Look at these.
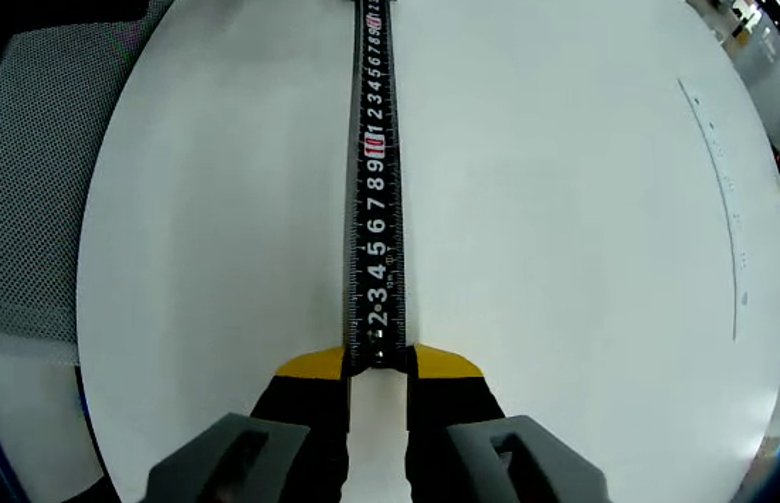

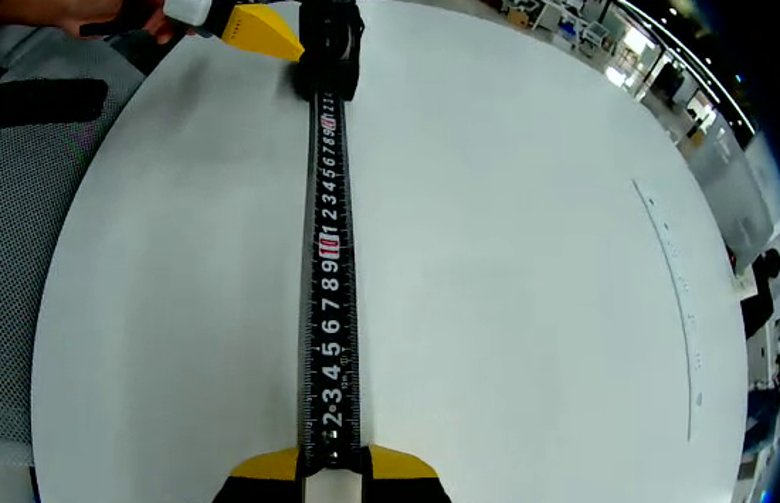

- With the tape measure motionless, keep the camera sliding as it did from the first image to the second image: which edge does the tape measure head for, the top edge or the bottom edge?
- the bottom edge
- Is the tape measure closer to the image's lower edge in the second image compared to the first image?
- yes
